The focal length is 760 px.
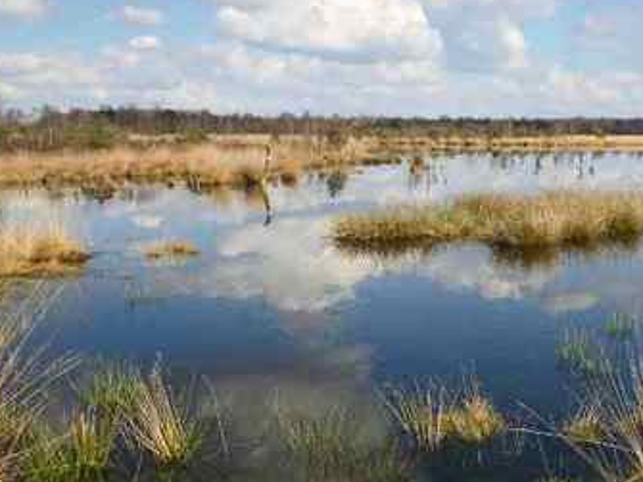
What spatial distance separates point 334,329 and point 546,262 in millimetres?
6249

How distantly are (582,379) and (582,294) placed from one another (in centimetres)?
433

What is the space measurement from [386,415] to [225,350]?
3.19 meters

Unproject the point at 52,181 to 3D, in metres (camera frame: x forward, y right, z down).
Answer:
(33.37, -10.90, -2.45)

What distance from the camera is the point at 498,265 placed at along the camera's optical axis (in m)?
14.9

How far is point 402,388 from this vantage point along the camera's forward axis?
8.27 meters

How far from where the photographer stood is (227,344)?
33.9 feet

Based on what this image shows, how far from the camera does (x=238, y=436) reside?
720 cm

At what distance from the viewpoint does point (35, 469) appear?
21.1ft

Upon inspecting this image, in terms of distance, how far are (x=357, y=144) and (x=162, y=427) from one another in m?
47.3

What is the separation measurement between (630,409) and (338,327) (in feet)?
15.8

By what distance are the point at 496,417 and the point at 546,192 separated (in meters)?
14.0

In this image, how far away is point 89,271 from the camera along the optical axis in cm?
1547

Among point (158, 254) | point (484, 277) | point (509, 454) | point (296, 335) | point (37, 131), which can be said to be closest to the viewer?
point (509, 454)

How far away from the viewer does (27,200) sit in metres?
27.0

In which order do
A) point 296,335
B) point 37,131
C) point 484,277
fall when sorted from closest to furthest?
point 296,335, point 484,277, point 37,131

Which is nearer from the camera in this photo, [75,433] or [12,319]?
[75,433]

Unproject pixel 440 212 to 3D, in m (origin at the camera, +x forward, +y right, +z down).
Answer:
(18.83, 3.01, -0.72)

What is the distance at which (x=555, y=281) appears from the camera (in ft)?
44.0

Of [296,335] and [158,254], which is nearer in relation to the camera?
[296,335]

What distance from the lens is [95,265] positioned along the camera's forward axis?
1602 centimetres

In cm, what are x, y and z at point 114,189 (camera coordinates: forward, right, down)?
(3161, -804, -204)

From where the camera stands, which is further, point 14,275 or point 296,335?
point 14,275
